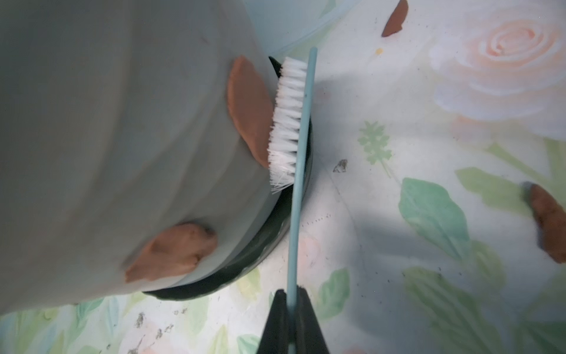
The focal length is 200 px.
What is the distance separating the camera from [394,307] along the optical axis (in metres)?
0.119

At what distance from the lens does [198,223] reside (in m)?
0.087

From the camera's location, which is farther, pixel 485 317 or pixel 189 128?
pixel 485 317

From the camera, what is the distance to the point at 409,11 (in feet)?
0.578

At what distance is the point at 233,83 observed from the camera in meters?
0.077

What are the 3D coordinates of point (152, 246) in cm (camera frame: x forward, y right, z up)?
(7.3, -4.9, -2.2)

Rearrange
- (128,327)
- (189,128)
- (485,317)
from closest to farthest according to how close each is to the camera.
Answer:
(189,128) < (485,317) < (128,327)

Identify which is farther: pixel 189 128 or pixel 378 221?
pixel 378 221

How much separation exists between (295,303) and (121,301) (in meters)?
0.217

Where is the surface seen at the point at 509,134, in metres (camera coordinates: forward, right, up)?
(0.124, 0.141, 0.028)

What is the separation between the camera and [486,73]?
13.9 centimetres

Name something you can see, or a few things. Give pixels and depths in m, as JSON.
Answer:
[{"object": "dried mud", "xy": [249, 107], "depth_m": 0.088}, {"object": "brush", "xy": [287, 122], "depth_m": 0.095}]

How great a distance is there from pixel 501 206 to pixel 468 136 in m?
0.045

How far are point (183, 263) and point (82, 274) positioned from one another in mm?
31

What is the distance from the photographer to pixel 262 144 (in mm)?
97

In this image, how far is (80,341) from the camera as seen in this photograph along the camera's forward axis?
0.204 m

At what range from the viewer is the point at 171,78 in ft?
0.193

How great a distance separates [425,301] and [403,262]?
0.021m
